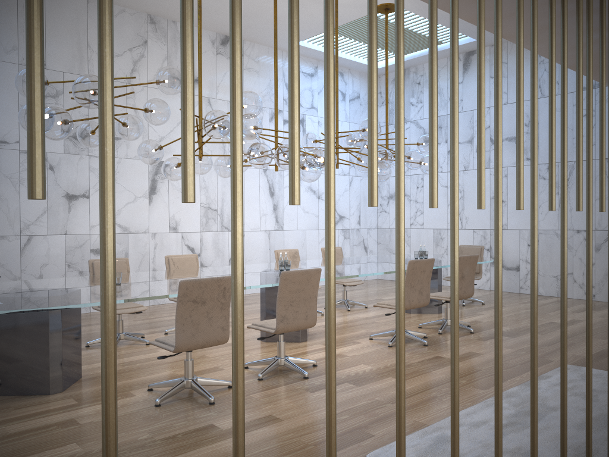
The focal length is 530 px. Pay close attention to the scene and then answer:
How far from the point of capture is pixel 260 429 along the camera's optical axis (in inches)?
143

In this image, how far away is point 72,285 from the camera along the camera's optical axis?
501cm

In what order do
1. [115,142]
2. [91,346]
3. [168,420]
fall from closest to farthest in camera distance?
[168,420] → [91,346] → [115,142]

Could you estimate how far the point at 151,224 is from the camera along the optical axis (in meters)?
9.08

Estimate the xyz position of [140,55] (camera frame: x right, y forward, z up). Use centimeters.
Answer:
(-278, 893, 292)

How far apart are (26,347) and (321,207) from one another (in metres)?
8.00

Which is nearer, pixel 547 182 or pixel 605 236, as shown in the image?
pixel 605 236

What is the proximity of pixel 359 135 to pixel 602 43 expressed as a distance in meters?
6.05

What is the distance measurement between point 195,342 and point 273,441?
1.10m

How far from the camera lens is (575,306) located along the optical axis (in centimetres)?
872

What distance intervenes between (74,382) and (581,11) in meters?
4.68

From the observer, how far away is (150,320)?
25.3ft

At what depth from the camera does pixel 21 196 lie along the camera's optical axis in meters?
7.72

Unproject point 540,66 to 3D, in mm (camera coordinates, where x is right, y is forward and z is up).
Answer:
(4473, 10005, 3074)

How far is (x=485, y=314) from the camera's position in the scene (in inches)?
317

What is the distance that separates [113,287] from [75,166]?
8.19 metres

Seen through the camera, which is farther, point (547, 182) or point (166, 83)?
point (547, 182)

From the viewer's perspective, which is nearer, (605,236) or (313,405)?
(313,405)

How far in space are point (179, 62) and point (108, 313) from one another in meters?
9.35

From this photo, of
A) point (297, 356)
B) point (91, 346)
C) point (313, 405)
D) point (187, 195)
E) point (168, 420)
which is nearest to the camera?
point (187, 195)

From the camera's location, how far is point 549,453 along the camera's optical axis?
3188mm

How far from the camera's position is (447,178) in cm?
1155

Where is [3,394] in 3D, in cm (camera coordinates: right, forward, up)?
(-250, 438, -138)
